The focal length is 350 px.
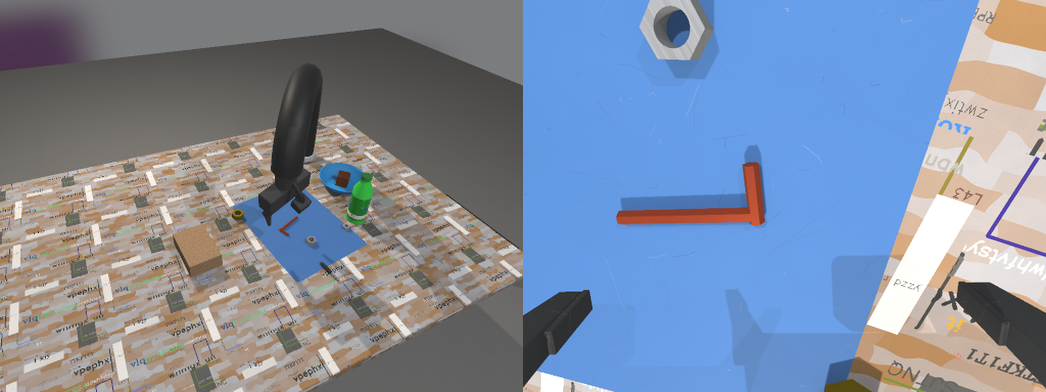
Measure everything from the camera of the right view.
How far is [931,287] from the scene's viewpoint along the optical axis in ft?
0.65

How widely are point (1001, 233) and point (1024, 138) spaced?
0.156 ft

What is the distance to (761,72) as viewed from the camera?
16.5 centimetres

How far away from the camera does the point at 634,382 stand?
0.25m

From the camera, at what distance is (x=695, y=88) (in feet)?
0.56

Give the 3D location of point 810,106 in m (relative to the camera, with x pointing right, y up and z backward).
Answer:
(0.012, 0.042, -0.168)

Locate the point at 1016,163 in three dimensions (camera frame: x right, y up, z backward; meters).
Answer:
(0.106, 0.015, -0.170)

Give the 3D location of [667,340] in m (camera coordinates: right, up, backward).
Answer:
(-0.080, -0.098, -0.234)

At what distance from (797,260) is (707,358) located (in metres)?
0.10

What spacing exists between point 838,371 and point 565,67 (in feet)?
0.77

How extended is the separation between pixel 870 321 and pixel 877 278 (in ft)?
0.10

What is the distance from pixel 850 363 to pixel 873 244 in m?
0.09

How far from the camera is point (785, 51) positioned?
0.16 meters

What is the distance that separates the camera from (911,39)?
154mm

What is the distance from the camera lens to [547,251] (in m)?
0.22

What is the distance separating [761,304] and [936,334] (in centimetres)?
10.2

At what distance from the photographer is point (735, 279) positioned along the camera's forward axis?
0.21 m

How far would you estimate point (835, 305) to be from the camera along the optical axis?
209 mm
